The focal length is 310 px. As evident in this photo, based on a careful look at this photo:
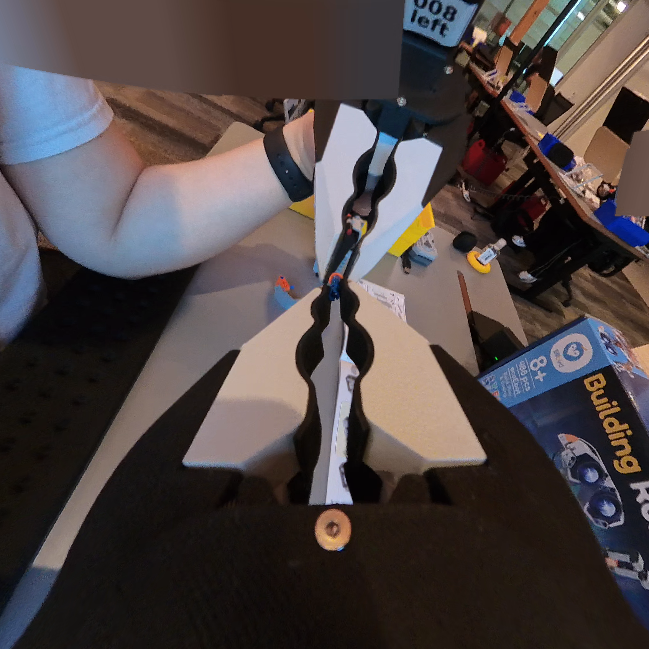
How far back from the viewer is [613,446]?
26.6 centimetres

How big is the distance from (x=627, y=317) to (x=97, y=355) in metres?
4.641

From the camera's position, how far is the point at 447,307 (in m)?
0.620

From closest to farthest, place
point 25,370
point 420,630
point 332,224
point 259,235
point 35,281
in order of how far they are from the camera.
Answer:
1. point 420,630
2. point 332,224
3. point 25,370
4. point 35,281
5. point 259,235

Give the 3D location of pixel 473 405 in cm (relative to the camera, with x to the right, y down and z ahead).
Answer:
(3.7, 2.0, 7.6)

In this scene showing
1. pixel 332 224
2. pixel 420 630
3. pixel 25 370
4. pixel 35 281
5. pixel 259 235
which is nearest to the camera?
pixel 420 630

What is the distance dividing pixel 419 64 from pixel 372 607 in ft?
0.793

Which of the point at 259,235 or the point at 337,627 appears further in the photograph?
the point at 259,235

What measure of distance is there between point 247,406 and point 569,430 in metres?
0.361

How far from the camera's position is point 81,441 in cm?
26.2

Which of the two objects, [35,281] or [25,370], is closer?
[25,370]

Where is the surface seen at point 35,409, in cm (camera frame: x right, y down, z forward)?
(-22.8, 6.6, 26.0)

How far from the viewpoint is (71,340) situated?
0.296 meters

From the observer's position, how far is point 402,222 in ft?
0.535

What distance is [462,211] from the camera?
2819 mm

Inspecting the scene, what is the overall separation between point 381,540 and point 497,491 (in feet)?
0.084

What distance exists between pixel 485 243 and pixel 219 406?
122.34 inches

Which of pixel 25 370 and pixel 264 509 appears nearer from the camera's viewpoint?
pixel 264 509

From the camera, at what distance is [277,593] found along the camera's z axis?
45 mm

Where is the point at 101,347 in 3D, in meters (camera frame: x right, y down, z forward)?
(-0.209, 0.020, 0.304)

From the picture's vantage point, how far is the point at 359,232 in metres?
0.286

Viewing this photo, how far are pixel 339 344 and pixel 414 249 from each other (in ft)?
1.026

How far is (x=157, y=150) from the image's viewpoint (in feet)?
5.127
